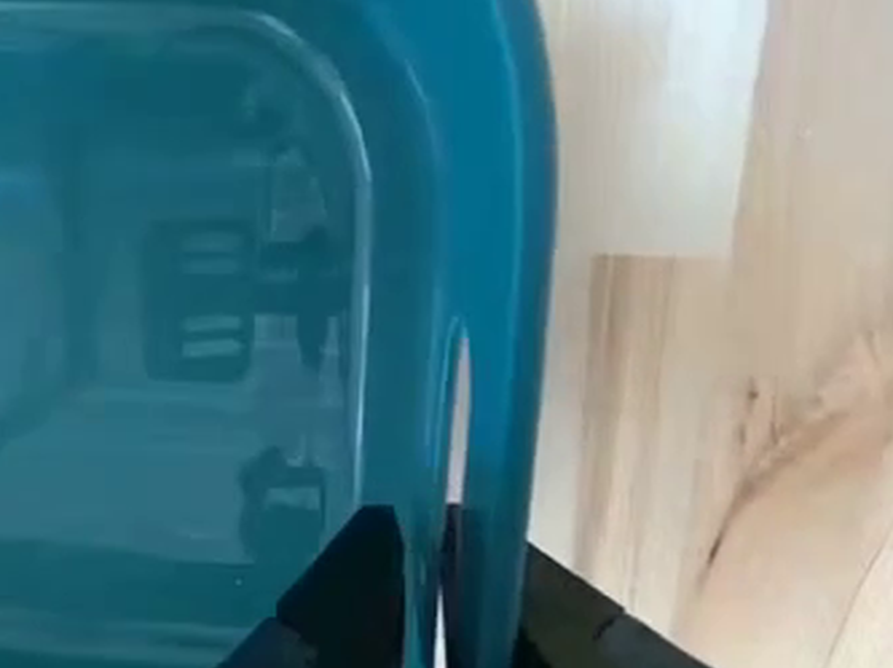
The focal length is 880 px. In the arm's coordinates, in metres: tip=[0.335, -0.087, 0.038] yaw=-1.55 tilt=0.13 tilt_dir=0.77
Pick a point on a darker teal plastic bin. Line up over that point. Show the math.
Darker teal plastic bin: pixel (6, 218)
Where the gripper would land: (416, 443)
Error right in the image ~ -0.072 m
Error up in the image ~ 0.037 m
Image right, in the arm's axes = (cos(yaw), sin(yaw)) = (cos(-1.55), sin(-1.55)) = (0.021, -1.000)
Image up, in the arm's axes = (-sin(yaw), cos(yaw)) = (1.000, 0.021)
Move = error right * image right + error up * image up = -0.072 * (0.021, -1.000) + 0.037 * (1.000, 0.021) = (0.035, 0.073) m
Goal = tip + move = (0.335, -0.087) + (0.035, 0.073) = (0.370, -0.014) m
Length of the move = sqrt(0.035**2 + 0.073**2) = 0.081 m
Lined up before the move (within 0.02 m)? 0.081 >= 0.02, so no
